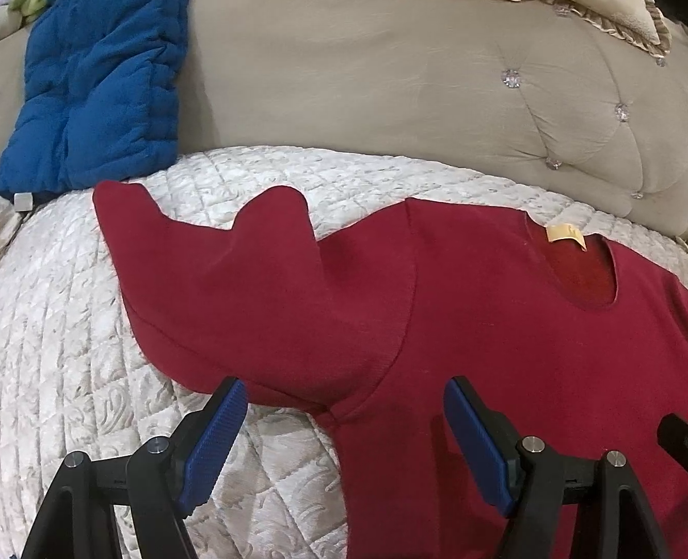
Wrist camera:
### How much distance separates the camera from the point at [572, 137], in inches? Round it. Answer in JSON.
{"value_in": 11}

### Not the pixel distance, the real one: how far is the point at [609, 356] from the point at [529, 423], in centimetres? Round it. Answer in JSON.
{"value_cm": 10}

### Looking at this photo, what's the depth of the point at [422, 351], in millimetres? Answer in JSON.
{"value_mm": 156}

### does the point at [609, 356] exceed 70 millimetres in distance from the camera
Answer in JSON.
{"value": true}

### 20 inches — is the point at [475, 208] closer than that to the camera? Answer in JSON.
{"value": true}

